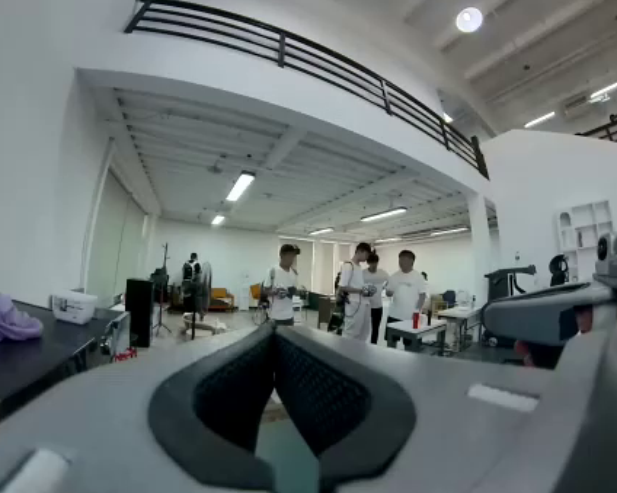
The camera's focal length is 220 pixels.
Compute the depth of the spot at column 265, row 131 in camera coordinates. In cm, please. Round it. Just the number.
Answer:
220
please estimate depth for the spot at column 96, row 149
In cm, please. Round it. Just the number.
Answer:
143
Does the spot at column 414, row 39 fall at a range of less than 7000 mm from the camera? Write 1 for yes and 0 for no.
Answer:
1
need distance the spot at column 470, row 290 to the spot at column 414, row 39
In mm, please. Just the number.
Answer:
6387
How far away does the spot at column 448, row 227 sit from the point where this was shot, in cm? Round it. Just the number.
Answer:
614
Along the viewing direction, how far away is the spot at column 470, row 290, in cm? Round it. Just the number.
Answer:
587
